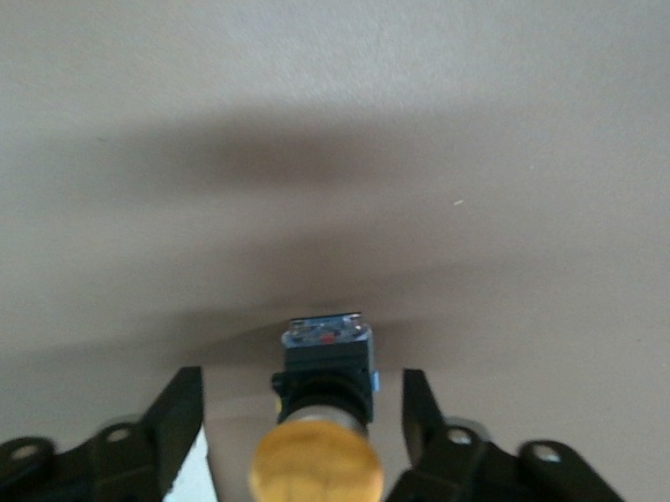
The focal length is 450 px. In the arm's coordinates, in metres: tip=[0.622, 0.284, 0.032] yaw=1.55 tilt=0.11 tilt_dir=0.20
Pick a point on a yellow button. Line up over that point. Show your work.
Yellow button: at (305, 461)
Spot straight below the gripper: (306, 389)
Error right in the image ≈ 0.001 m
Error up in the image ≈ 0.005 m, ignoring height (the point only appears below the landing spot because of the viewpoint)
Image right, in the arm's axes = (cos(yaw), sin(yaw)) = (cos(1.55), sin(1.55)) = (0.021, 1.000)
Image up, in the arm's axes = (-sin(yaw), cos(yaw)) = (-1.000, 0.021)
Move = error right × image right + error up × image up = 0.001 × (0.021, 1.000) + 0.005 × (-1.000, 0.021) = (-0.005, 0.001) m
New position = tip + move = (0.622, 0.284) + (-0.005, 0.001) = (0.617, 0.285) m
Length of the move = √((-0.005)² + 0.001²) = 0.005 m
Already lined up (within 0.02 m)? 0.005 < 0.02, so yes
